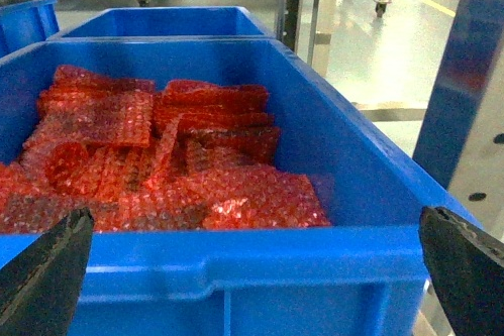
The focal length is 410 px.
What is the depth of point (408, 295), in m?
0.181
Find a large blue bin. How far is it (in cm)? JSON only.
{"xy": [157, 23], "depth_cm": 103.3}
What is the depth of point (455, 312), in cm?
8.9
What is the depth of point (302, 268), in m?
0.158
